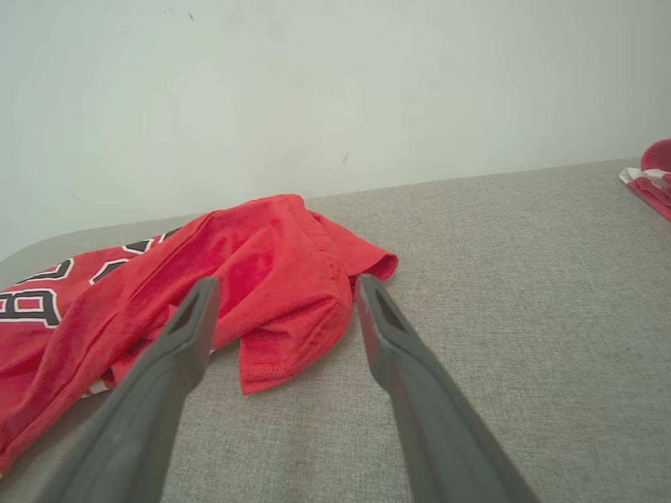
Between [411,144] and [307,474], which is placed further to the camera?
[411,144]

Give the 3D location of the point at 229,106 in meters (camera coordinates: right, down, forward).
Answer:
(-0.171, -0.235, 0.553)

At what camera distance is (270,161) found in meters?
0.59

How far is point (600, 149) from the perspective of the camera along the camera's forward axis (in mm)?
510

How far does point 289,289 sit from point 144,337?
10.0 centimetres

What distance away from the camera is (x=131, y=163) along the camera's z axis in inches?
24.64

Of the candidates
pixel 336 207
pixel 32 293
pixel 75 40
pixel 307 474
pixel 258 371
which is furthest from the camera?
pixel 75 40

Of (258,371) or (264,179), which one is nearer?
(258,371)

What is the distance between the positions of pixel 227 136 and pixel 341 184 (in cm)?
20.9

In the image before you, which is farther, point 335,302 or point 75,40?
point 75,40

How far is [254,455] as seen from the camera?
0.524ft

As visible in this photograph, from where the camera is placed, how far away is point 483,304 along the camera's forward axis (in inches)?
8.57

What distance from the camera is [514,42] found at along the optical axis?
468 millimetres

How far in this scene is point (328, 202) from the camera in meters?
0.41

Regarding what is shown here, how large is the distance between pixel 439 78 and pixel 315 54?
177 mm

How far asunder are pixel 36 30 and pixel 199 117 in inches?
12.38

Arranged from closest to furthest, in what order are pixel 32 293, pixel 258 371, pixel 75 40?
pixel 258 371 → pixel 32 293 → pixel 75 40

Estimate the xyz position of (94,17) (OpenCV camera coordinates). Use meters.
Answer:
(-0.378, -0.371, 0.513)

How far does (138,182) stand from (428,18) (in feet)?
1.83

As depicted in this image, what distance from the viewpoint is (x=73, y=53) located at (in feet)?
1.78

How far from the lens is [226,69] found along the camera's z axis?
527 millimetres

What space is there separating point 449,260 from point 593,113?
1.308ft

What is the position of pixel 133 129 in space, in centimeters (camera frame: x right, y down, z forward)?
(-36.4, -22.2, 59.3)
